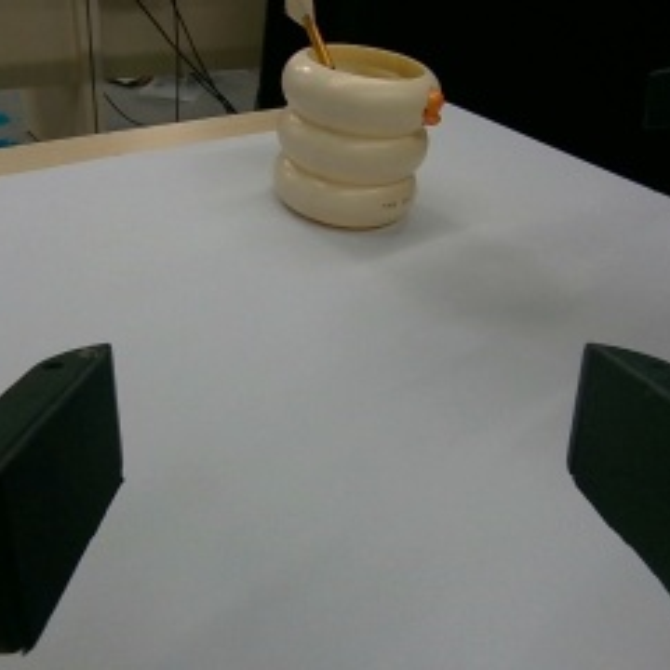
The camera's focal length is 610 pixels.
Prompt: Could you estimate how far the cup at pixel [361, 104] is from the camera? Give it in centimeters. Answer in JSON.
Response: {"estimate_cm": 35.9}

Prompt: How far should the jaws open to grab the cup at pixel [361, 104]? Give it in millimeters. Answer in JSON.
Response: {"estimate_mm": 99}

